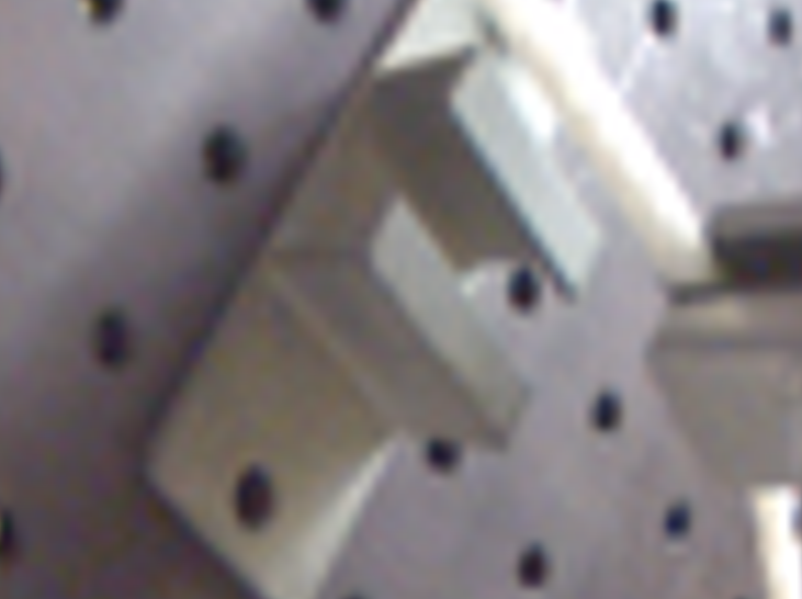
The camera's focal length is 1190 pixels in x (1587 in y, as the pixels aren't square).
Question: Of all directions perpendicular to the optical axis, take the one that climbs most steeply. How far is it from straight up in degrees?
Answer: 56

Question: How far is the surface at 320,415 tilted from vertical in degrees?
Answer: 89

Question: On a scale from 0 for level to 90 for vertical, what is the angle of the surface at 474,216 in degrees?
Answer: 89

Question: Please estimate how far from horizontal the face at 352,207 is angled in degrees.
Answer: 90

